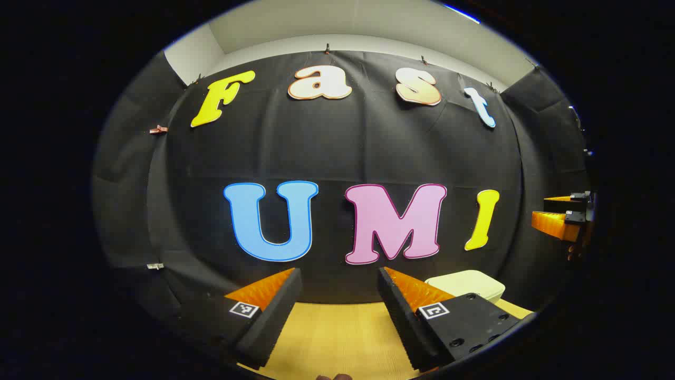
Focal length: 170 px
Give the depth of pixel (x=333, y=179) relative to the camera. About 48.9 centimetres.
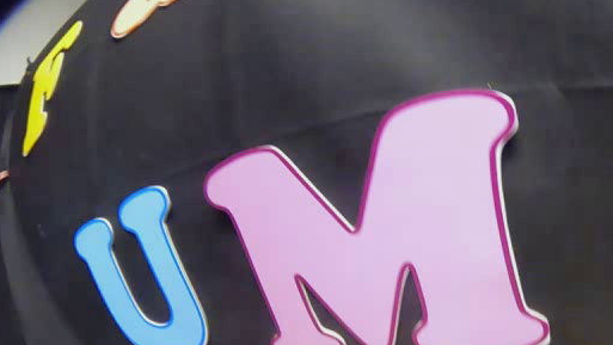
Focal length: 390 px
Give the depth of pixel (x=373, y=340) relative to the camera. About 38.6 centimetres.
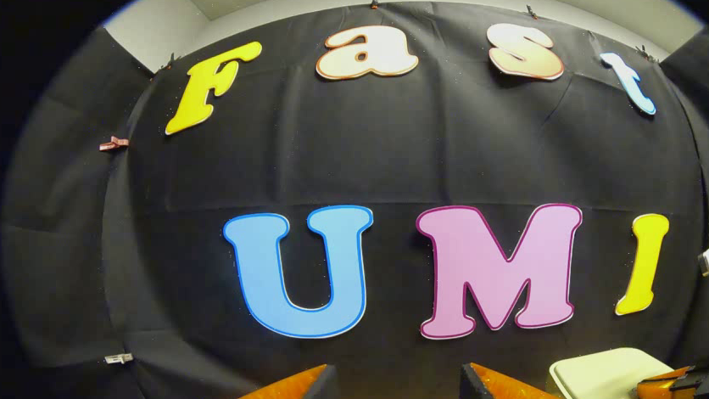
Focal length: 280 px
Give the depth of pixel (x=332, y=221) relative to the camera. About 50.6 centimetres.
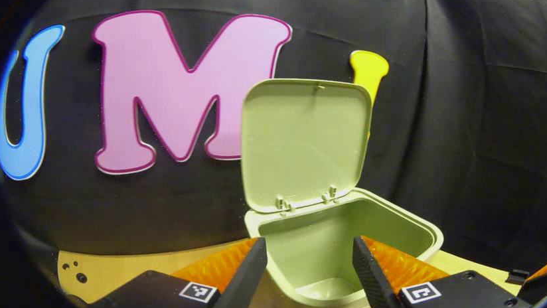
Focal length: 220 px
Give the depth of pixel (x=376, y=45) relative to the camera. About 48.8 centimetres.
